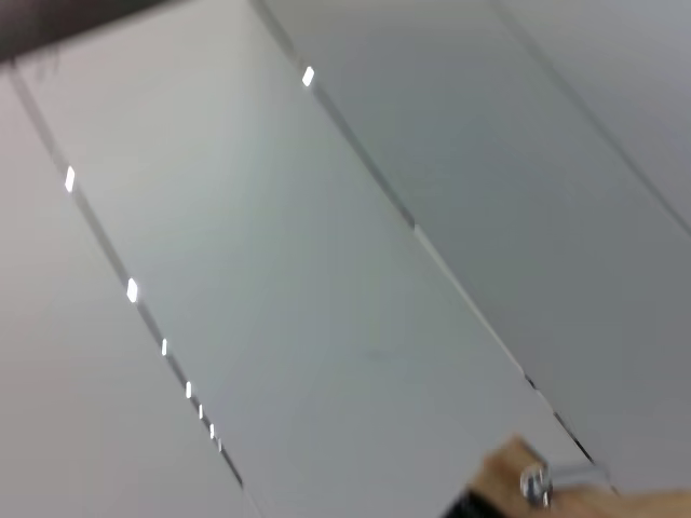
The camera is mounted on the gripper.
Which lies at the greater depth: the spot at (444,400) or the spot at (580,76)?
The spot at (444,400)
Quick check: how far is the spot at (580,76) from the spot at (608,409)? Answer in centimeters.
Approx. 43.2 centimeters
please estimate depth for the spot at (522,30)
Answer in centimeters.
Approx. 65.6 centimeters
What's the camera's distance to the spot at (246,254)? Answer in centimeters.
Approx. 96.7 centimeters
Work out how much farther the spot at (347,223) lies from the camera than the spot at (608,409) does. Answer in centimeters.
Approx. 17.8 centimeters
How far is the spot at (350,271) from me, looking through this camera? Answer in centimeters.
Approx. 97.3 centimeters
